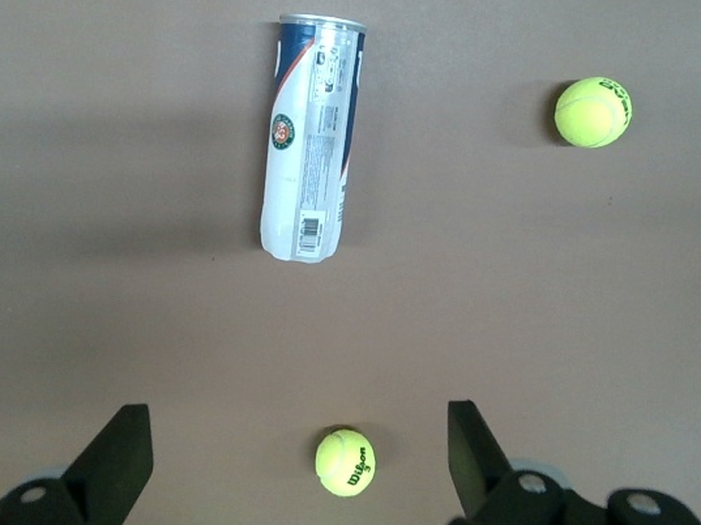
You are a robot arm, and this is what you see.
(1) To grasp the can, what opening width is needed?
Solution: 72 mm
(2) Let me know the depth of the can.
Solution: 406 mm
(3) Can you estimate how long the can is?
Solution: 207 mm
